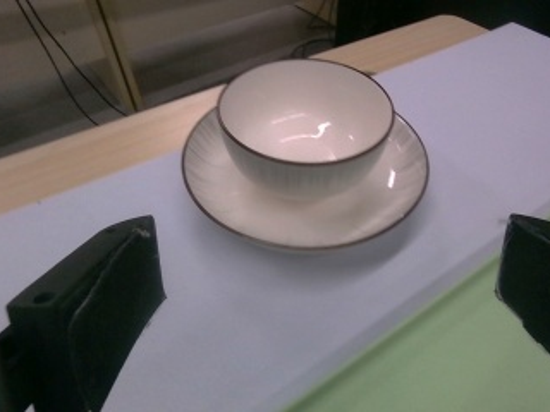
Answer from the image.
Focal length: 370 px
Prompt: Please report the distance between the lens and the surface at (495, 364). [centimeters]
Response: 20.1 cm

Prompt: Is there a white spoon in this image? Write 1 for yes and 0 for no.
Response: 0

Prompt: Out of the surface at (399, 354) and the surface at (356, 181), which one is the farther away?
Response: The surface at (356, 181)

